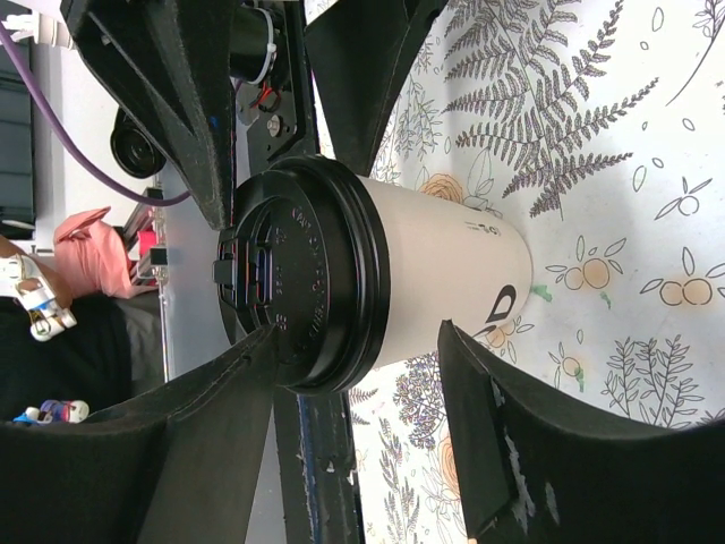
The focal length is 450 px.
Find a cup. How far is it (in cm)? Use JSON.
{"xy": [346, 260], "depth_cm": 13.6}
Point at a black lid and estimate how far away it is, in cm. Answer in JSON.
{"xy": [303, 265], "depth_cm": 14.5}
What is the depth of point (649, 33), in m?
0.17
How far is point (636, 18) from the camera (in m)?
0.17
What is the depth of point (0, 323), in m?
0.81
